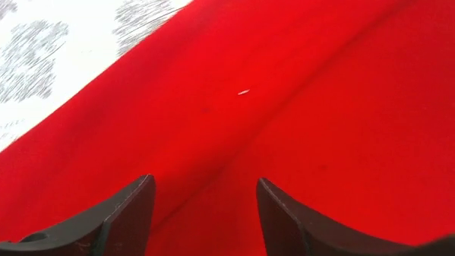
- forward distance from the gripper tips along the approach axis to the red cloth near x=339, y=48: 8.9 centimeters
- the red cloth left-right relation to gripper: right
